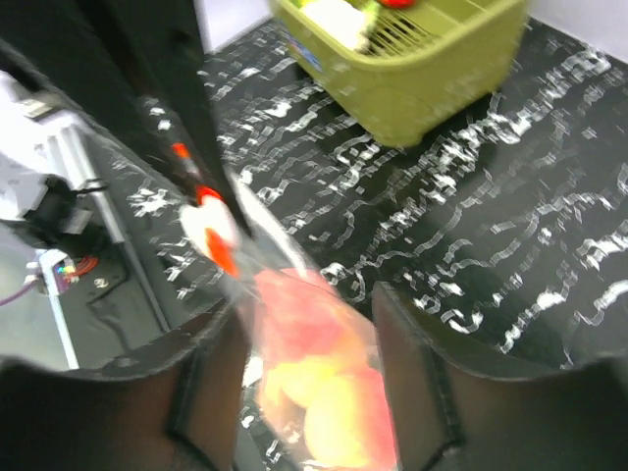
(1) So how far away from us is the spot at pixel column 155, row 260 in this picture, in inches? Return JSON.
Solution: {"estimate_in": 22.1}
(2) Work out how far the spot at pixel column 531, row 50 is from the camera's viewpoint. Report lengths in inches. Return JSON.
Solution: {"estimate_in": 23.0}
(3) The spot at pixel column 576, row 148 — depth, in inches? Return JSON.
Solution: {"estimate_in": 19.5}
